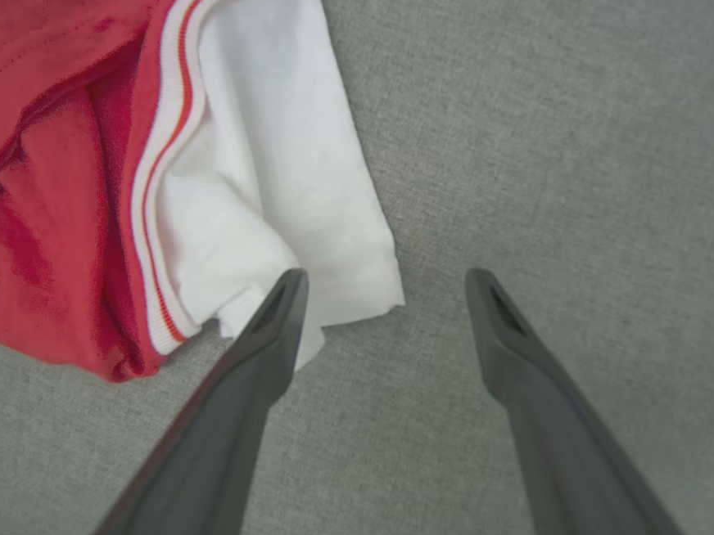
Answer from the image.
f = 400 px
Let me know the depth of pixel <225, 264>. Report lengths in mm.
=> Pixel <225, 264> sits about 121 mm away.
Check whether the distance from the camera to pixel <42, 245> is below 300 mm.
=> yes
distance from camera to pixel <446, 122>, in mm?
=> Roughly 141 mm.
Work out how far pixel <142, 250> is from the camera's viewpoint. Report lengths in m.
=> Close to 0.124 m.
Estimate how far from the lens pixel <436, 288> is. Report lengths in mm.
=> Roughly 140 mm from the viewpoint.
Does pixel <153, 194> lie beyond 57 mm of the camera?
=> yes
